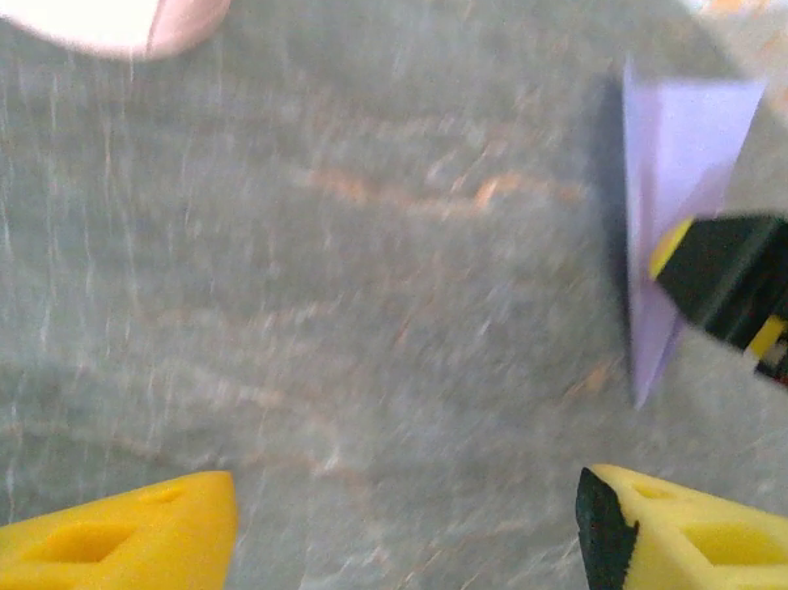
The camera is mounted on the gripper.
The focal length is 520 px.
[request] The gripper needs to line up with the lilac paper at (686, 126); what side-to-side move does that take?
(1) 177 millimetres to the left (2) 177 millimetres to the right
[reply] (2) 177 millimetres to the right
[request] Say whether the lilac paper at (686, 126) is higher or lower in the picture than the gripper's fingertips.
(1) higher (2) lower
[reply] (1) higher
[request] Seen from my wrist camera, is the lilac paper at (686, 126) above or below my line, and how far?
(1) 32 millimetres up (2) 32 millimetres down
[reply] (1) 32 millimetres up
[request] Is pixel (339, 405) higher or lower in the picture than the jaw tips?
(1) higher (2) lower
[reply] (1) higher
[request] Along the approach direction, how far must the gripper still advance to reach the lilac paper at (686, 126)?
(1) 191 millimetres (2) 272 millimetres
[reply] (2) 272 millimetres
